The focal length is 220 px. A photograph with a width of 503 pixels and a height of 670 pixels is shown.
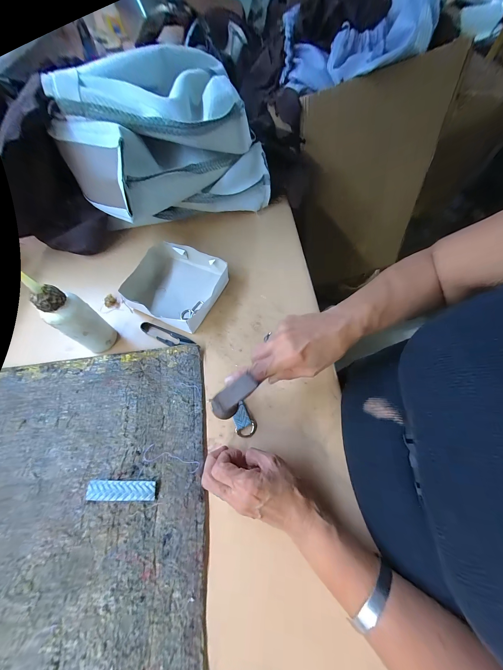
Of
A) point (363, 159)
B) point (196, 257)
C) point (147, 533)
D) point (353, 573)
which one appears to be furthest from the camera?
point (363, 159)

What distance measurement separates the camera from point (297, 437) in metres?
0.290

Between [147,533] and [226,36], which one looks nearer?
[147,533]

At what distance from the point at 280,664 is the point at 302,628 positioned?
0.035m

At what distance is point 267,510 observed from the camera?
21.3cm

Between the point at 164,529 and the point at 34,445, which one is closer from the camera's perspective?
the point at 164,529

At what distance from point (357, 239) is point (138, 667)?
1.182 metres

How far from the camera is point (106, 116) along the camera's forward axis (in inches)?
12.19

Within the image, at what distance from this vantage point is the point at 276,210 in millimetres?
504

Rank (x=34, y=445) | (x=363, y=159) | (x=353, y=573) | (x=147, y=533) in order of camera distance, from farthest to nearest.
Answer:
1. (x=363, y=159)
2. (x=34, y=445)
3. (x=147, y=533)
4. (x=353, y=573)

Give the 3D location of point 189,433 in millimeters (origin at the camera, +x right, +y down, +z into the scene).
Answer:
(-81, 127, 287)

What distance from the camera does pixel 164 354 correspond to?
336 mm

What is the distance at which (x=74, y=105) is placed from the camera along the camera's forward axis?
0.299m

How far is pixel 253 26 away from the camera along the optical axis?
0.796m

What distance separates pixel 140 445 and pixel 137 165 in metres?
0.390

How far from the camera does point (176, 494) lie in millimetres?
257

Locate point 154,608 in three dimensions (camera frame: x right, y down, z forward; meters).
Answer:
(-0.094, 0.266, 0.215)

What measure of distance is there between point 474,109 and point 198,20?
1169 millimetres

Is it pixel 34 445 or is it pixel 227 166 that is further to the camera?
pixel 227 166

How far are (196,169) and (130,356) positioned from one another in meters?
0.332

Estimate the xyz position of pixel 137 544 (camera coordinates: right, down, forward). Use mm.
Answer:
(-122, 223, 235)

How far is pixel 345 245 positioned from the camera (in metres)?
0.977

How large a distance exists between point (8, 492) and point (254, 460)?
11.30 inches
